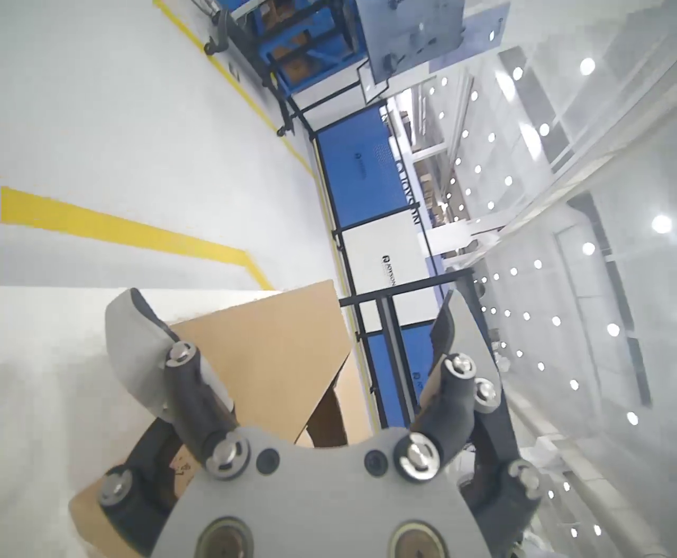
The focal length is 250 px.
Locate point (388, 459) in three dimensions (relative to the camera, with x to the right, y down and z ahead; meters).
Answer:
(0.015, 0.041, 0.057)

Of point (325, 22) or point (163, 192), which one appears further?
point (325, 22)

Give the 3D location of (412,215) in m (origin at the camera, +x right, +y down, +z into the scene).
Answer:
(1.084, -0.829, 3.081)

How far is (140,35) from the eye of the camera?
1.145 meters

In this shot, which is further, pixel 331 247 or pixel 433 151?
pixel 433 151

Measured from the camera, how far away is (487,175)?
4610 mm

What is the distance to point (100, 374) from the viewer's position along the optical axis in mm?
215

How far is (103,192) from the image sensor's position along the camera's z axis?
86.4 cm

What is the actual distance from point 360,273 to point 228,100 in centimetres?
223.5

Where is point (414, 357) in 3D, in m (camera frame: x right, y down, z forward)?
(1.071, 0.872, 2.973)

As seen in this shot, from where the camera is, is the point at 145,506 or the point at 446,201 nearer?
the point at 145,506

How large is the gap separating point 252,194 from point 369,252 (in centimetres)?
181.1

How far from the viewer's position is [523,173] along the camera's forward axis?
3840 mm

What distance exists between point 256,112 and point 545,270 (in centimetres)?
523.2

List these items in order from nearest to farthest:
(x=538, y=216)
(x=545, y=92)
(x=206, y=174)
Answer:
(x=206, y=174)
(x=545, y=92)
(x=538, y=216)

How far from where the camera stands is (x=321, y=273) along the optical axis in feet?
8.955

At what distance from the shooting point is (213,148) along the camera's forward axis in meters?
1.513

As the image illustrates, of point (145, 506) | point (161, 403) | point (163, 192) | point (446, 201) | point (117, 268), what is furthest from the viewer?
point (446, 201)

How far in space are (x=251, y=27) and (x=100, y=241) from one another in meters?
2.279

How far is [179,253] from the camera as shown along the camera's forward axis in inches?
43.93

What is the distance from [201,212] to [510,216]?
16.037ft

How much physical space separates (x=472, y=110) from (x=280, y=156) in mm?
4141

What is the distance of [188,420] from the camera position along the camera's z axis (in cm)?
6.9
